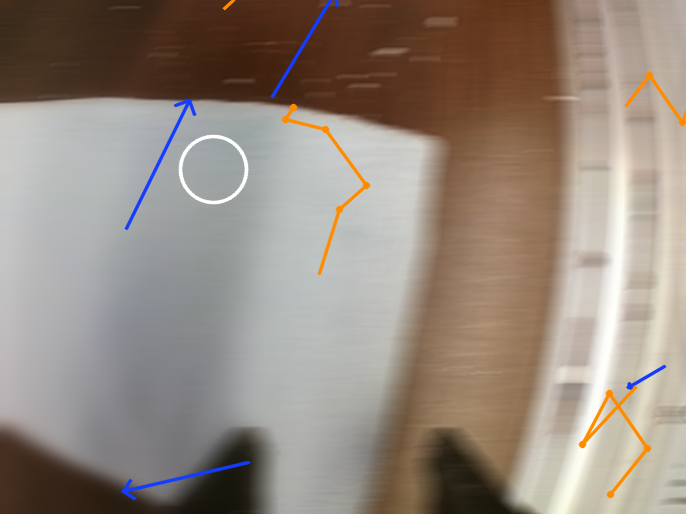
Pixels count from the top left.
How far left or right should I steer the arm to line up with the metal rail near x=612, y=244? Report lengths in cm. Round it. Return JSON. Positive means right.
{"right_cm": 12}
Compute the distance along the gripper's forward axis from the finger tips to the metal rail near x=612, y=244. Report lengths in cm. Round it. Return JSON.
{"estimate_cm": 7}
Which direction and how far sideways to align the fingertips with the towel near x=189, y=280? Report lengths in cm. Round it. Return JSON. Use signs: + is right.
{"right_cm": -6}
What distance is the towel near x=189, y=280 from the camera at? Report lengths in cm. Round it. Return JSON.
{"estimate_cm": 15}
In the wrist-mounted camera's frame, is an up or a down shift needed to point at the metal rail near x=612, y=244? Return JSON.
{"estimate": "up"}
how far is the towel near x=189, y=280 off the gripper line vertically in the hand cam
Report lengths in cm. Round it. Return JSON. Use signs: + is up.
{"up_cm": 1}
